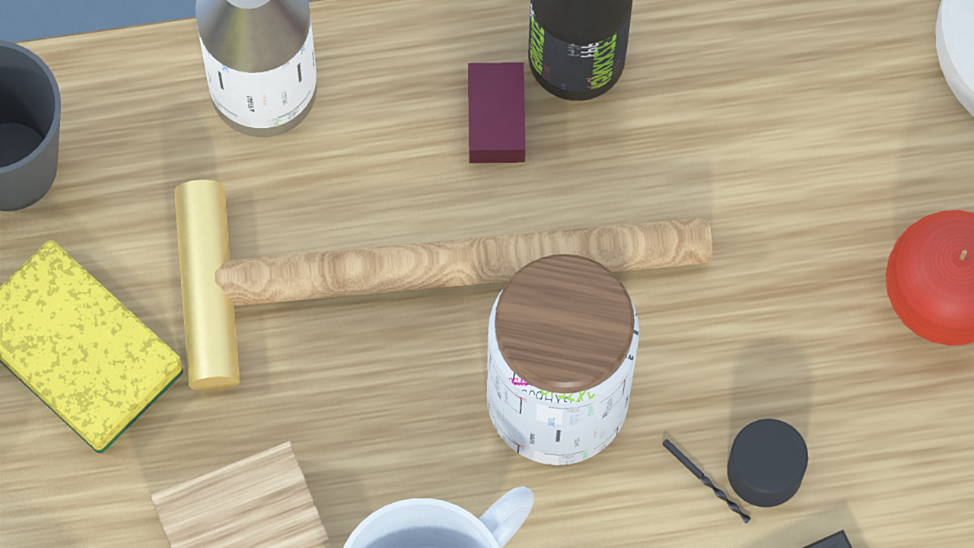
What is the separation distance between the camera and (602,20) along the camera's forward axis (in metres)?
1.920

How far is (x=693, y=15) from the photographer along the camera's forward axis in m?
2.033

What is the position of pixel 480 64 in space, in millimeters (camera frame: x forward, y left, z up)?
(2001, 4, 114)

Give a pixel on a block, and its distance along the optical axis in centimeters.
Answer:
(496, 113), 199.2 centimeters

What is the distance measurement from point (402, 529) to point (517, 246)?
0.172 meters

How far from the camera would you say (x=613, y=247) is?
1.964 m

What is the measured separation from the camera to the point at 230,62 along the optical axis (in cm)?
190.8

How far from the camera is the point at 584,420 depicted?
1871 mm

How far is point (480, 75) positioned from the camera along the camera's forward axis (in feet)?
6.558

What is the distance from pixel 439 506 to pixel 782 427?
19.7 cm

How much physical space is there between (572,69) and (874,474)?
269mm

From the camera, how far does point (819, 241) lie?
199.3 cm

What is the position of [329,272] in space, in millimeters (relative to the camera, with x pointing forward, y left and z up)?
(1959, 83, 1)

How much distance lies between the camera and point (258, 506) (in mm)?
1908

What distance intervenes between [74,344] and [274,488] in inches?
5.32
